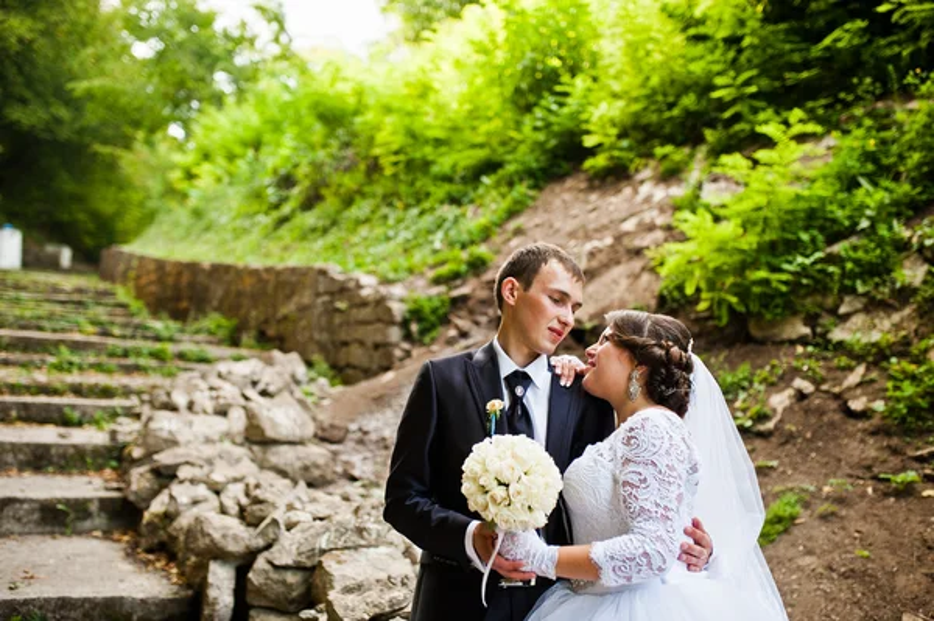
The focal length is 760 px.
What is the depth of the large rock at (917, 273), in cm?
481.6
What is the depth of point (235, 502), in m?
4.973
